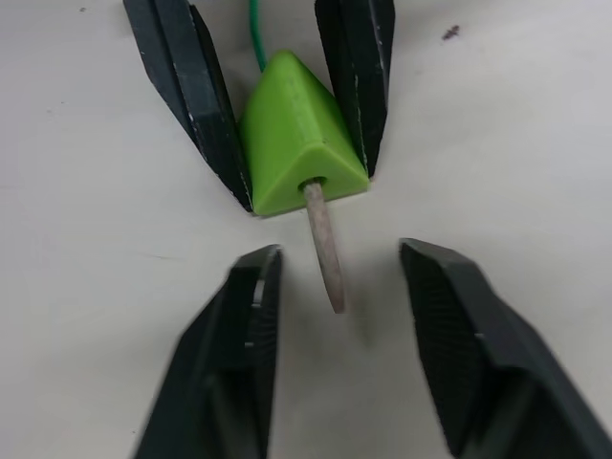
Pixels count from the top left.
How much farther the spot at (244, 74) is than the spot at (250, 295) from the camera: 1.8 inches.
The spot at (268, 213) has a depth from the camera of 4.3 inches.
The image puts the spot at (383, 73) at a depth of 3.6 inches.
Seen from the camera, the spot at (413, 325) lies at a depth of 3.6 inches.
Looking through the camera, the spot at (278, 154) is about 3.6 inches away.
